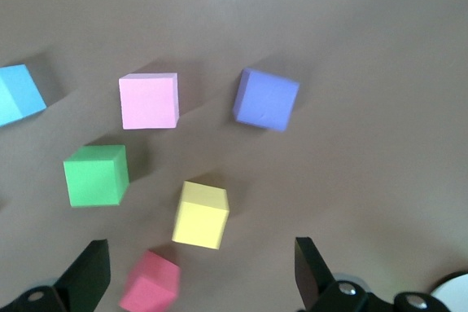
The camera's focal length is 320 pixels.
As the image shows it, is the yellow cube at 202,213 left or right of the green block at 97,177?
Right.
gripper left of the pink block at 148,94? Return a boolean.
False
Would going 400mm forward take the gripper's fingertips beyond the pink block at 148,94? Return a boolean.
True
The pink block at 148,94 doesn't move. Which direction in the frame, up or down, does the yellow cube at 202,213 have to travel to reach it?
Up.
